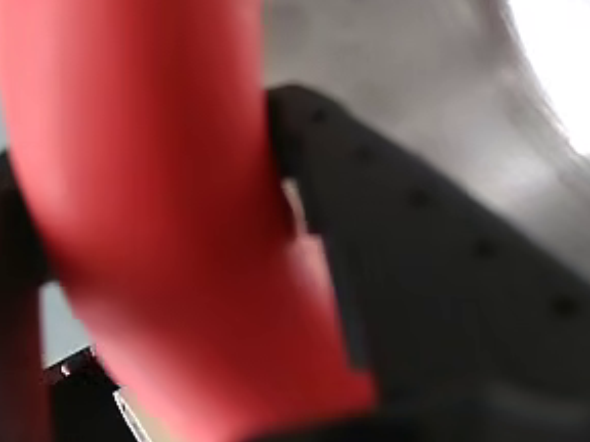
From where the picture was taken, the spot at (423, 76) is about 0.247 metres away.
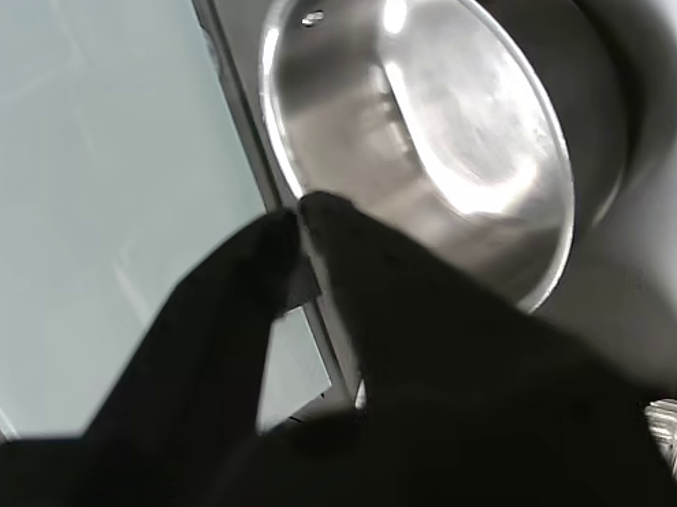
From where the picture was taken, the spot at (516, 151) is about 0.353 metres away.
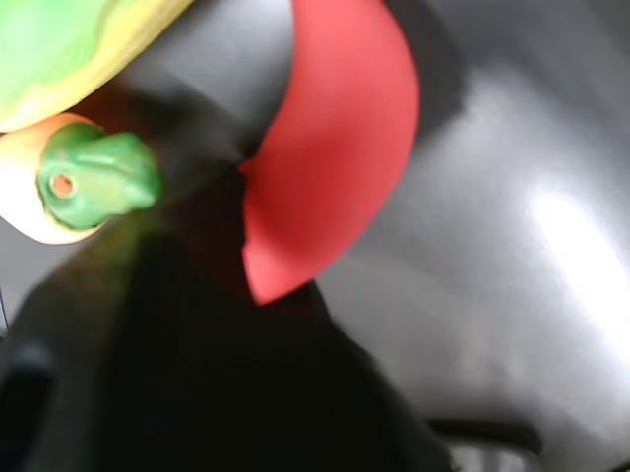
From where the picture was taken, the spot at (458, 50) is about 0.087 metres away.
